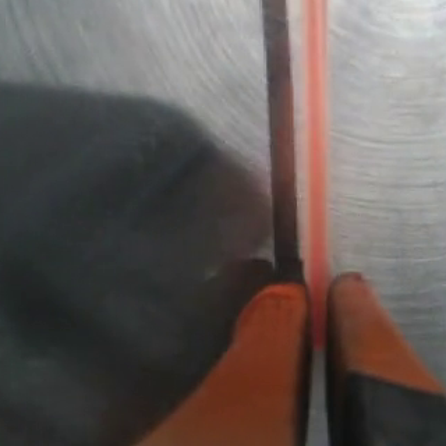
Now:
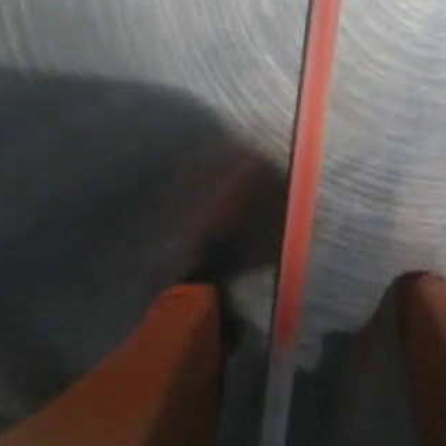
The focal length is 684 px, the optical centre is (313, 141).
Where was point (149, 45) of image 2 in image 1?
[132, 0]
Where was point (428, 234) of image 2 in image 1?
[368, 190]
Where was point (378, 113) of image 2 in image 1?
[333, 79]
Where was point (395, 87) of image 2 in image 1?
[349, 57]
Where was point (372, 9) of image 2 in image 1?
out of view
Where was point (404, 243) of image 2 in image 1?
[347, 196]
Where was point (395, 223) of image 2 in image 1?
[340, 178]
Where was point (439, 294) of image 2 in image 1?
on the gripper
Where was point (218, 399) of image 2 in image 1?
on the gripper
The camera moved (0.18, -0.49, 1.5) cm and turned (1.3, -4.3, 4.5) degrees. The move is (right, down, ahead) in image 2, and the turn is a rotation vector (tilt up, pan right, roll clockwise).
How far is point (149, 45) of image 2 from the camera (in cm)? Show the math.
In image 1: (132, 0)
Lens distortion: small
Without the rotation = (132, 0) rotated by (-1.3, 4.3, -4.5) degrees = (177, 31)
Parallax in x = 177 − 149 = 28 px
Pixels from centre = 177 − 313 = -136 px
Depth = (focal length × move right − pixels from centre × move ahead) / parallax = (684 × 0.18 − (-136) × 1.5) / 28 = (123.12 − (-204)) / 28 = 327.12 / 28 = 11.7 cm
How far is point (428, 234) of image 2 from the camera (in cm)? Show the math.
In image 1: (368, 190)
Lens distortion: small
Without the rotation = (368, 190) rotated by (-1.3, 4.3, -4.5) degrees = (425, 200)
Parallax in y = 200 − 234 = -34 px
Pixels from centre = 200 − 141 = 59 px
Depth = (focal length × move down − pixels from centre × move ahead) / parallax = (684 × (-0.49) − 59 × 1.5) / (-34) = (-335.16 − 88.5) / (-34) = -423.66 / (-34) = 12.5 cm
